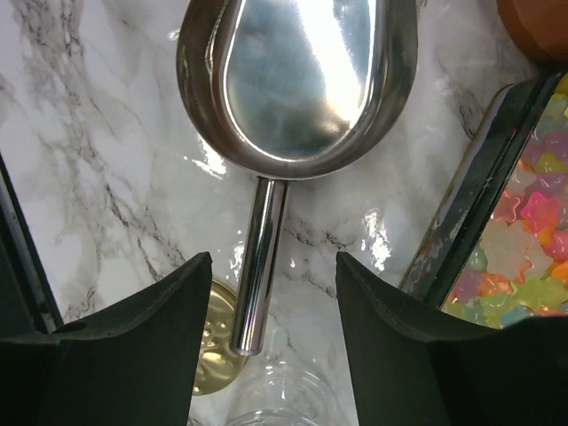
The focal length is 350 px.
[request] How far is the steel scoop in front of your fingers, counting only the direction they point in cm? Answer in JSON.
[reply] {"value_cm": 11.3}
[request] How far is the handle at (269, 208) in front of your fingers, counting only the direction they point in cm? Answer in JSON.
[reply] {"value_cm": 3.6}
[request] whats the distance gripper tips -> the gold disc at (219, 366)
Give it in cm. Answer in JSON.
[reply] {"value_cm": 12.2}
[request] Test item: indicate whether the steel scoop is located left or right of the gripper. Answer in JSON.
[reply] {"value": "right"}
[request] what's the side-to-side gap from the fingers to the handle
Give it in cm. Answer in JSON. Use signs: + is right.
[reply] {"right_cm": -0.2}
